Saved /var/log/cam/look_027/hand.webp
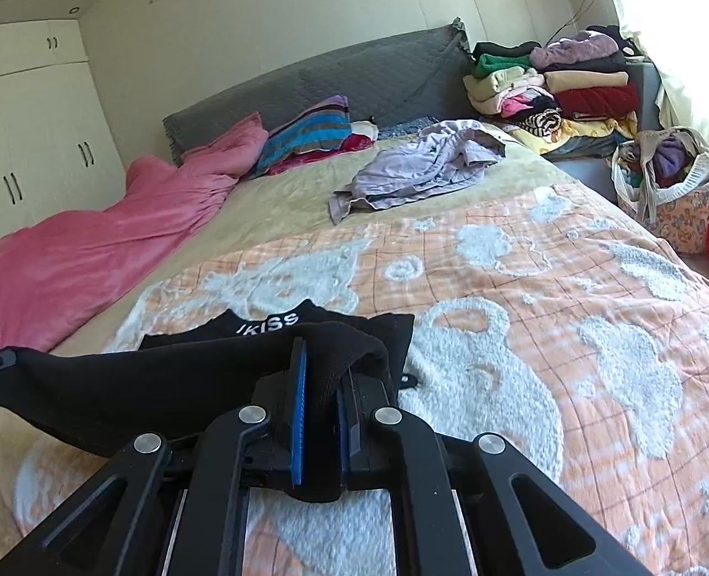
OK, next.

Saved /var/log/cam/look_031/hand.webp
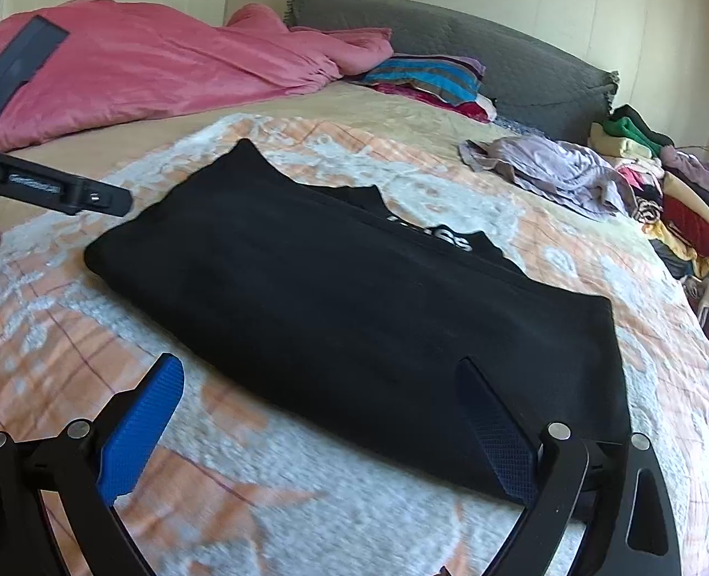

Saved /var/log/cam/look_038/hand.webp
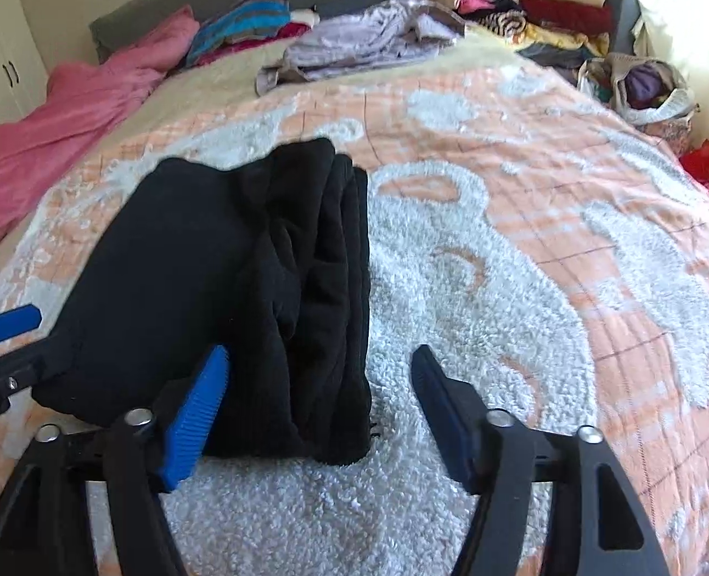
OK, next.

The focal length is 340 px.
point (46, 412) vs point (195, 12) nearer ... Point (46, 412).
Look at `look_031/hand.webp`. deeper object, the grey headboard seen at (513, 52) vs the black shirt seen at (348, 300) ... The grey headboard.
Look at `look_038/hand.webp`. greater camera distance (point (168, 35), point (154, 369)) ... Point (168, 35).
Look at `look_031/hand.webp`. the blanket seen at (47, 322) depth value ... 15 centimetres.
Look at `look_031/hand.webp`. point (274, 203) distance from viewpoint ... 28 centimetres.
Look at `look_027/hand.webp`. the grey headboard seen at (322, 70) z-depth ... 176 centimetres.
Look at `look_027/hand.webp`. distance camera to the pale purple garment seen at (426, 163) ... 81 centimetres.
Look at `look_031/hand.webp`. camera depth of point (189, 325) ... 17 centimetres.
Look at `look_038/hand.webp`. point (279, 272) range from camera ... 14 centimetres.
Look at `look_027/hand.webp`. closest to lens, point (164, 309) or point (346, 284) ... Point (346, 284).
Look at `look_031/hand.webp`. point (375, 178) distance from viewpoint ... 44 centimetres.
